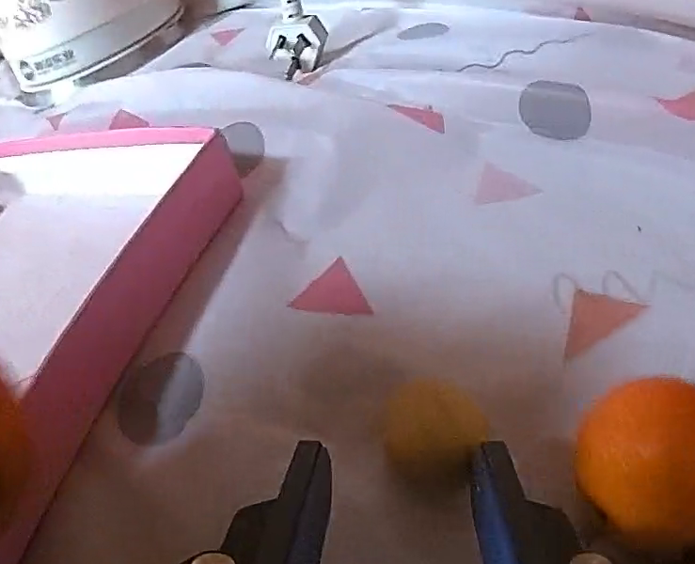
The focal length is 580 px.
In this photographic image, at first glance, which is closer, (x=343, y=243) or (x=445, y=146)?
(x=343, y=243)

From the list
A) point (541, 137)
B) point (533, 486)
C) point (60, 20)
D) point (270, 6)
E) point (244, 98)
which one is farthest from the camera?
point (270, 6)

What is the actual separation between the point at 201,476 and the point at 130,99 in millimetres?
231

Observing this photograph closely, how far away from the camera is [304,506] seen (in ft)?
0.319

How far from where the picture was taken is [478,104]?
0.782 feet

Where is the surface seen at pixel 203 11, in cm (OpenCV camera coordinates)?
(-12.1, -22.0, 42.7)

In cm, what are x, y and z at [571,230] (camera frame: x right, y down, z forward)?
(7.8, -1.8, 19.2)

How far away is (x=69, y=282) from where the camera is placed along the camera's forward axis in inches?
8.22

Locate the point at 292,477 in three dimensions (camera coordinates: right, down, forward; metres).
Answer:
(-0.011, 0.037, 0.105)

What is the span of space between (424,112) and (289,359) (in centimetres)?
12.9

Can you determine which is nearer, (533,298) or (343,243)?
(533,298)

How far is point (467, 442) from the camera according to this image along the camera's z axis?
0.128 m

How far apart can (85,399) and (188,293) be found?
52mm

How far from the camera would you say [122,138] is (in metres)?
0.231

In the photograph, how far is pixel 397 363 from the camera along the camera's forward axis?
16.4 centimetres

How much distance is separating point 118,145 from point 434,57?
0.168m

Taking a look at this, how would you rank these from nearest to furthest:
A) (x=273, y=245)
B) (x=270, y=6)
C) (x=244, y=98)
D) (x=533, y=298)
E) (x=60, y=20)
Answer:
(x=533, y=298), (x=273, y=245), (x=244, y=98), (x=60, y=20), (x=270, y=6)

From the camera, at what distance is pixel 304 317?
0.592 ft

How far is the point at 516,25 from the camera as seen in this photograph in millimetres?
304

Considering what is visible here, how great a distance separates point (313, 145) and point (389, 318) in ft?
0.292

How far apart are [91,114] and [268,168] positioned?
0.494 ft

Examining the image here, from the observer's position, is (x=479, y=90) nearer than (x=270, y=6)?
Yes

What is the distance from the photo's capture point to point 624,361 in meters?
0.152
